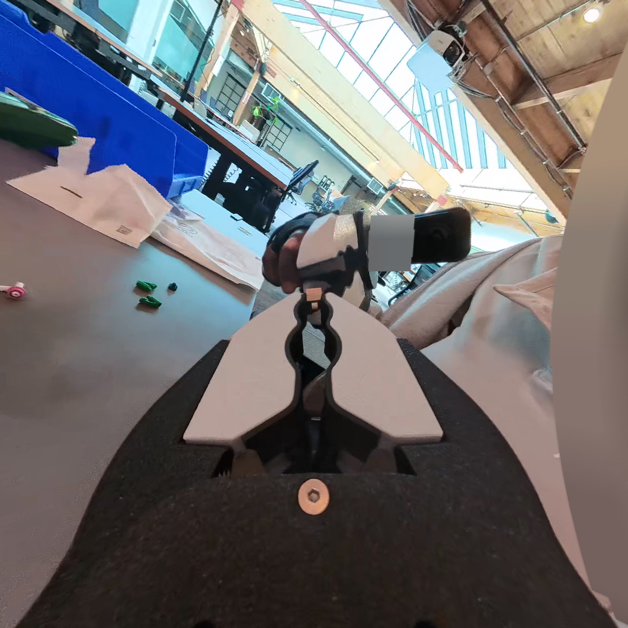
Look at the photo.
How far is the grey table at (68, 356) from me, looking through this camera? 0.16 metres
Compare the depth of the point at (51, 538) and the point at (545, 97). Which is farther? the point at (545, 97)
Camera-to-point at (587, 64) range? 2.60 metres
how far away is the point at (521, 284) from the camera in this shot 0.28 metres
Depth reading at the point at (394, 17)? 2.99 metres
Estimate depth: the point at (411, 6). 2.81 metres
Please report the distance between the lens and the point at (36, 35). 0.39 metres
